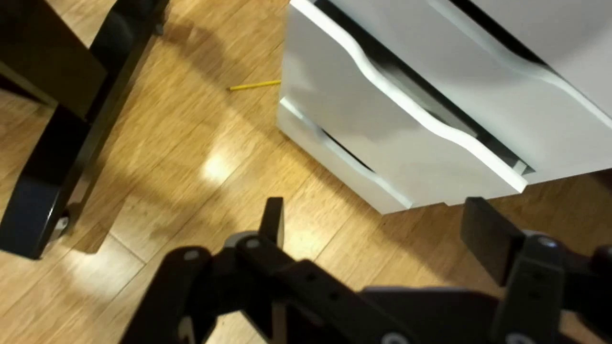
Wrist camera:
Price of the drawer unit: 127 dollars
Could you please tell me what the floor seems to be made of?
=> The floor seems to be made of wood or a wood-look laminate.
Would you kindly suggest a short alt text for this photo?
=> A robot gripper's view of white drawers with wavy edges and a thin yellow stick on the floor.
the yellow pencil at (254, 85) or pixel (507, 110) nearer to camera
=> pixel (507, 110)
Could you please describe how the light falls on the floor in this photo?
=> A bright, glossy reflection shows on the floor, with softer shadows around it.
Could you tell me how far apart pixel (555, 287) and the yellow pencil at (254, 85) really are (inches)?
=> 32.6 inches
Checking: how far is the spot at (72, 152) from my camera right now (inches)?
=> 24.7 inches
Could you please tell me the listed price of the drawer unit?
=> 127 dollars
